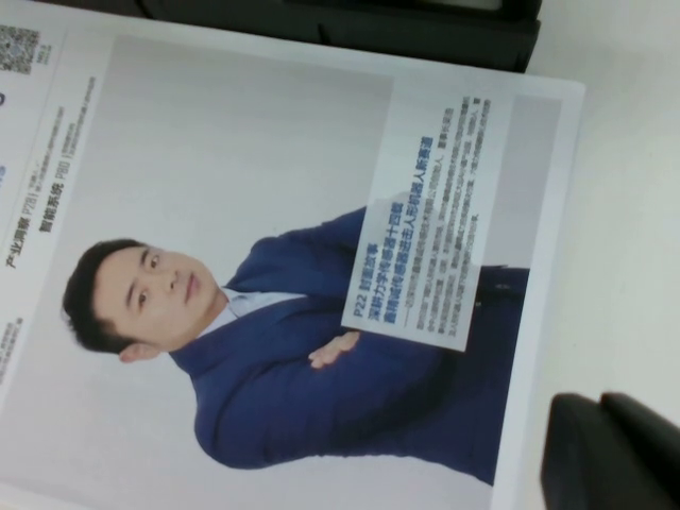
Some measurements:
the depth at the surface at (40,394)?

The depth is 0.265 m.

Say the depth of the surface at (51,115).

0.289 m from the camera.

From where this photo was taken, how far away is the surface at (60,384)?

Roughly 0.265 m.

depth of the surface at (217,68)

It's roughly 0.284 m from the lens.

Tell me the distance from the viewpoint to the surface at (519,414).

Around 0.247 m.

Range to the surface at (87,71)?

The depth is 0.291 m.

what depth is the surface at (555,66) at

Roughly 0.328 m from the viewpoint.

